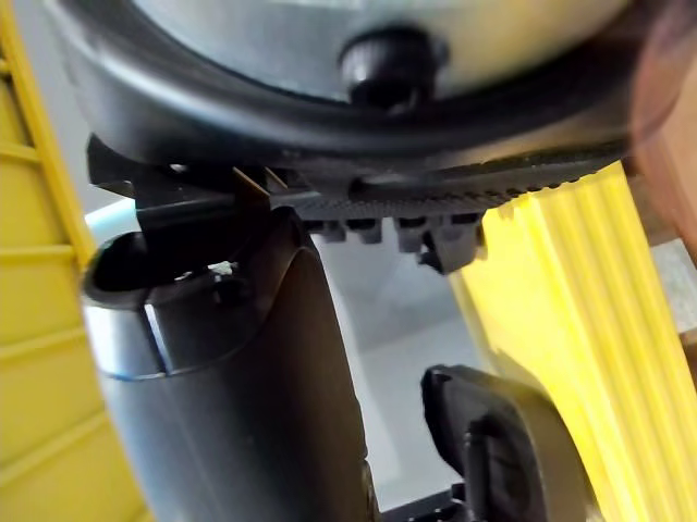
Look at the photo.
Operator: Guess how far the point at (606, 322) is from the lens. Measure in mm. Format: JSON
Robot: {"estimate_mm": 165}
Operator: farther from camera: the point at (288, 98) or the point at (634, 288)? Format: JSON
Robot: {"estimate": "point at (634, 288)"}
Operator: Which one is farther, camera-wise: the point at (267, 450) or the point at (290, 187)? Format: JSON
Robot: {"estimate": "point at (290, 187)"}
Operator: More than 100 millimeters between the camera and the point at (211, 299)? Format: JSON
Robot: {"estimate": false}
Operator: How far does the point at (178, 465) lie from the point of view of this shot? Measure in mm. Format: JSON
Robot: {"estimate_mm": 57}
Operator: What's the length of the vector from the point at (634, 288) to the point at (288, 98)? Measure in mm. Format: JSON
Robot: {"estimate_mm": 183}
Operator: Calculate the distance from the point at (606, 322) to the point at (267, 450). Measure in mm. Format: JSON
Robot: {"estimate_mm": 176}
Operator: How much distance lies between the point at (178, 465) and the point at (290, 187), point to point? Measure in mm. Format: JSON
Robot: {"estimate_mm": 79}
